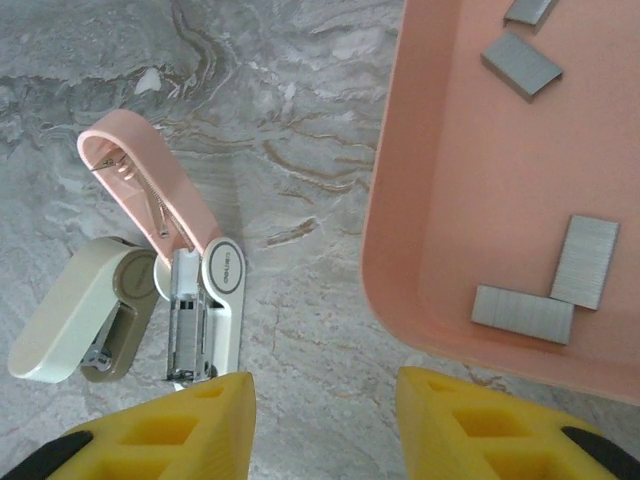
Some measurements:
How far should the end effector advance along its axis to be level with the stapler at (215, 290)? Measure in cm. 5.6 cm
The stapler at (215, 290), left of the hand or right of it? left
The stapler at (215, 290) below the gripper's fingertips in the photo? no
